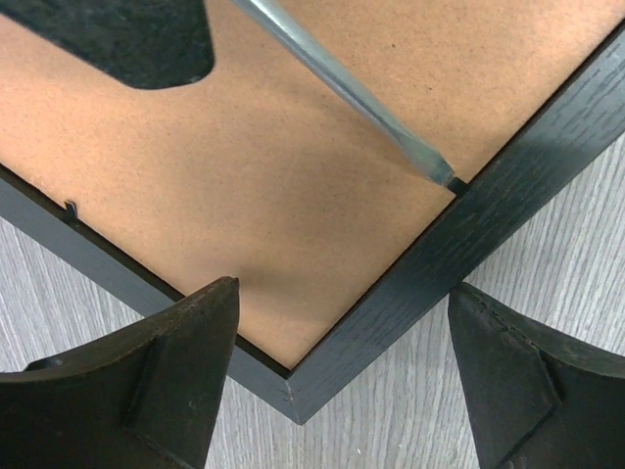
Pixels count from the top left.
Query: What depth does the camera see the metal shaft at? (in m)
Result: 0.111
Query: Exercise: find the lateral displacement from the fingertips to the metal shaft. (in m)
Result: 0.008 left
